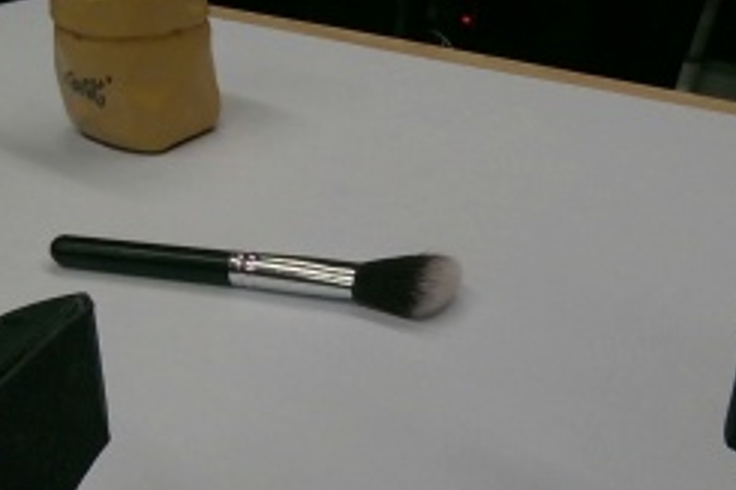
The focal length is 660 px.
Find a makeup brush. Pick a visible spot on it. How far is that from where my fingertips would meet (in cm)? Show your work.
Where the fingertips would meet: at (408, 329), depth: about 11.2 cm
Makeup brush: at (404, 284), depth: about 21.6 cm
Forward = object depth - fingertip depth = 21.6 - 11.2 = 10.4 cm
Right of the fingertips: about 0.7 cm
Down from the fingertips: about -0.9 cm
Total distance = sqrt(forward^2 + right^2 + down^2) = sqrt(10.4^2 + 0.7^2 + (-0.9)^2) = 10.5 cm
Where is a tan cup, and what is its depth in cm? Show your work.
Position in the image: (133, 28)
Opposite edges: (59, 65), (208, 46)
Apparent size = sqrt((208 - 59)^2 + (65 - 46)^2) = 150 px
Real size: about 7.3 cm
Distance from the camera = focal length * real size / apparent size = 660 * 7.3 / 150 = 32.1 cm
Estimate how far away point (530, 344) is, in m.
0.214
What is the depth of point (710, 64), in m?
1.490
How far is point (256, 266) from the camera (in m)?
0.231
